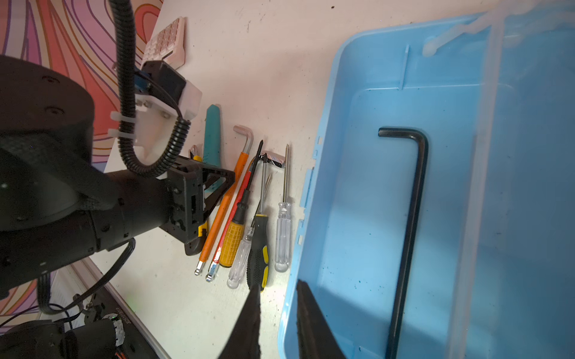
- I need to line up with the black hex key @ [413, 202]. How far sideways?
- Right by 131 mm
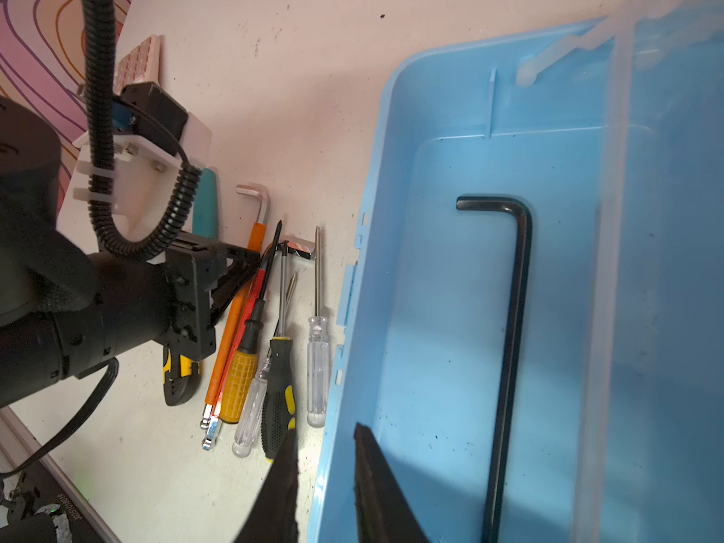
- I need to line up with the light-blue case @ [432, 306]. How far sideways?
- Right by 77 mm
